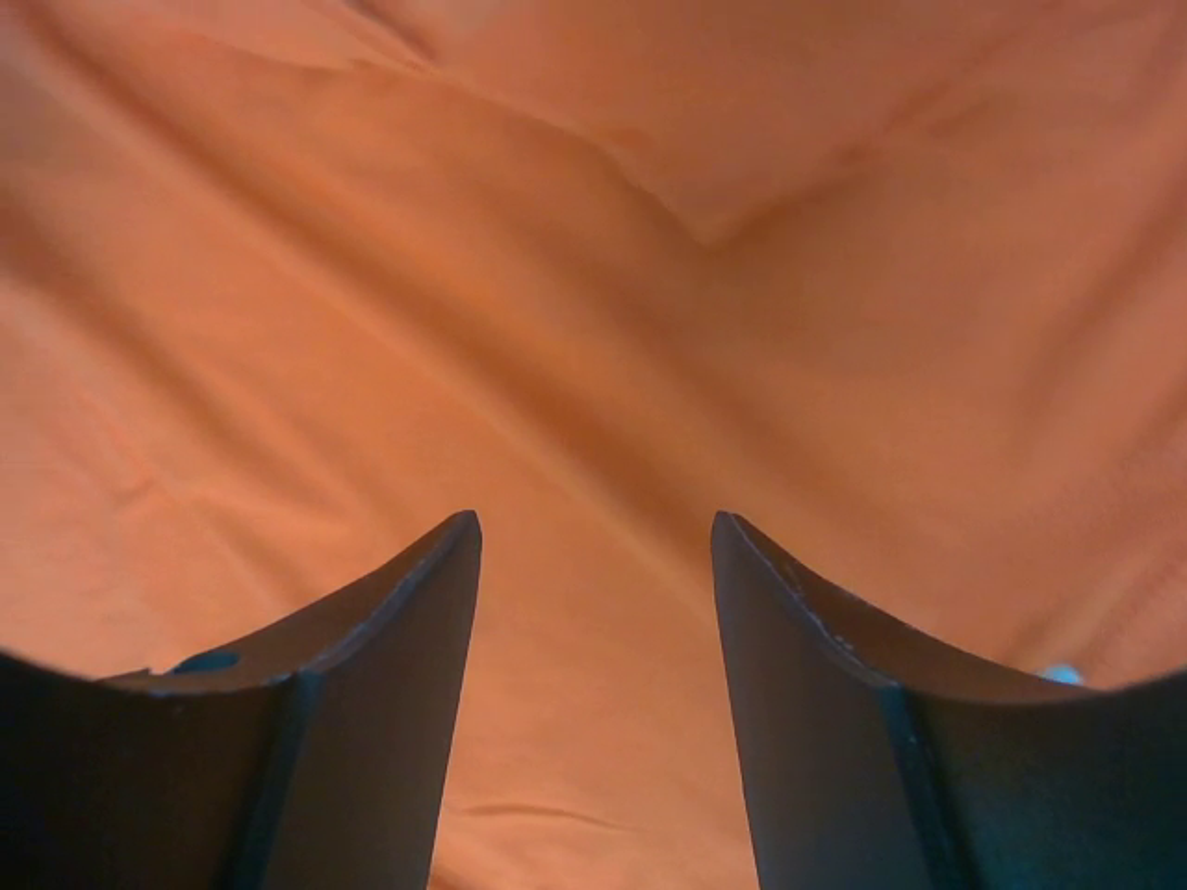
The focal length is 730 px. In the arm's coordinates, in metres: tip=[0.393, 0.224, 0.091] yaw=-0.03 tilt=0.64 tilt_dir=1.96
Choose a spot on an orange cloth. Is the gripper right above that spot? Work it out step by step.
Orange cloth: at (590, 273)
Where the gripper would land: (667, 439)
Offset right in the picture ≈ -0.023 m
Offset up in the picture ≈ 0.049 m
Picture right, in the arm's axes = (cos(yaw), sin(yaw)) = (cos(-0.03), sin(-0.03)) = (1.000, -0.030)
Picture up, in the arm's axes = (-sin(yaw), cos(yaw)) = (0.030, 1.000)
Move = offset right · picture right + offset up · picture up = -0.023 · (1.000, -0.030) + 0.049 · (0.030, 1.000) = (-0.022, 0.050) m
Target = tip + move = (0.393, 0.224) + (-0.022, 0.050) = (0.371, 0.274) m
Distance to move = √((-0.022)² + 0.050²) = 0.055 m
Lined up (within 0.02 m)? 0.055 ≥ 0.02, so no
